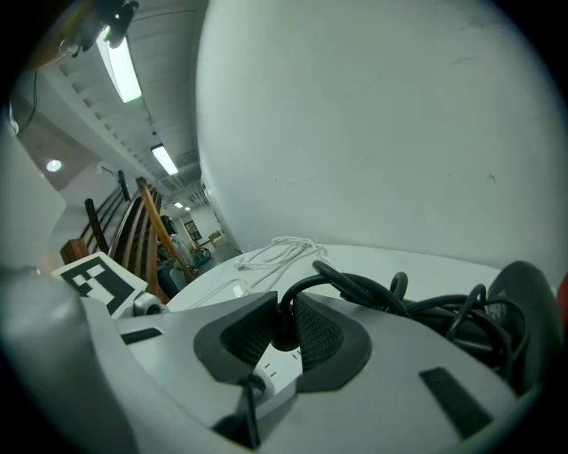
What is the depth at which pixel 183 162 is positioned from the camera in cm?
251.0

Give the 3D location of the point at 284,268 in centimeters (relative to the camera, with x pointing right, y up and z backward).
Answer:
(-0.2, -10.2, -32.2)

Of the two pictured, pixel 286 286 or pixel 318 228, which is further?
pixel 318 228

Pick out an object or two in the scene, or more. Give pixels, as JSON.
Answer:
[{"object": "strip", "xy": [277, 364]}, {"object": "black cord", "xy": [373, 288]}]

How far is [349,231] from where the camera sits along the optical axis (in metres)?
0.29

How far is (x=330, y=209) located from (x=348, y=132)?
173mm

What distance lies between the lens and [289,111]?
258 millimetres

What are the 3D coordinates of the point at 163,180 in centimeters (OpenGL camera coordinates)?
(-303.5, 116.2, -256.0)

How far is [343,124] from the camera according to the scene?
0.616 ft

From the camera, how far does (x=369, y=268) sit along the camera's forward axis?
20.6 centimetres

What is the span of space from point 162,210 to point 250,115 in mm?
4805

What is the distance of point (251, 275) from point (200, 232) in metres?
4.39

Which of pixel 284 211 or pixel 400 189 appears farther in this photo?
pixel 284 211

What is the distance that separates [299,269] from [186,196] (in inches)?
181.40

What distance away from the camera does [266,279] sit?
1.006 ft

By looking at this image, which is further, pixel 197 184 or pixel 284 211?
pixel 197 184

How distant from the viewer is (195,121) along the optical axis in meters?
1.23

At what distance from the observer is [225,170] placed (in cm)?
95.2
